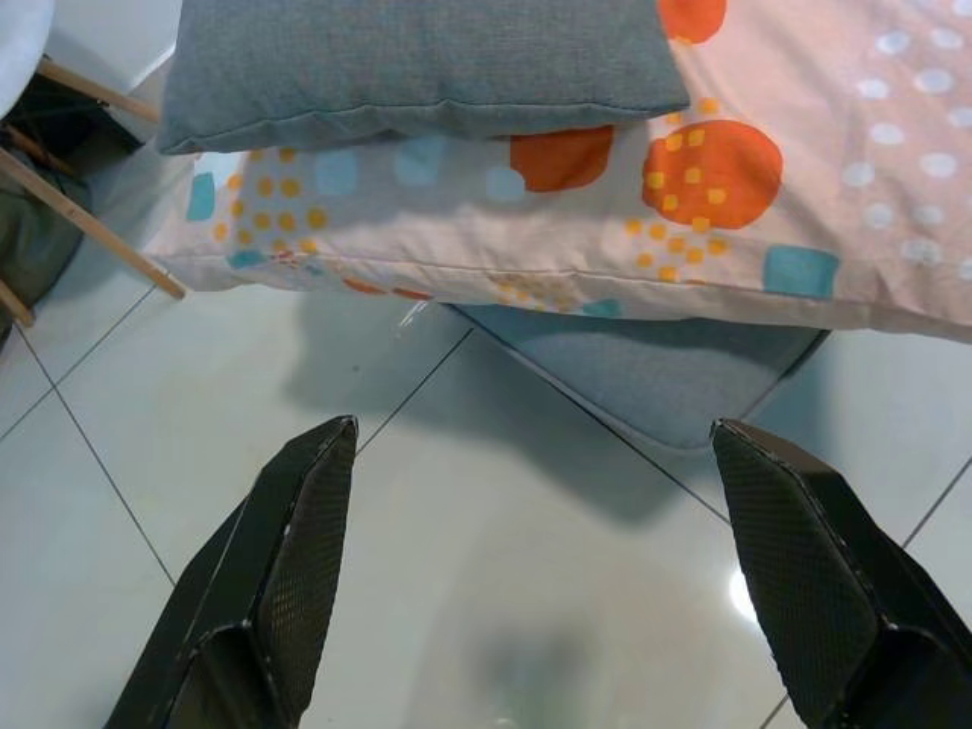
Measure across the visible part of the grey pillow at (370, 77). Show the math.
Real span: about 29.3 cm
Endpoints: (167, 77), (681, 77)
Span in pixels = 681 - 167 = 514 px
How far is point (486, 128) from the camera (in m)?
0.336
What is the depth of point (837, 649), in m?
0.074
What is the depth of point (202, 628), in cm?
6.6
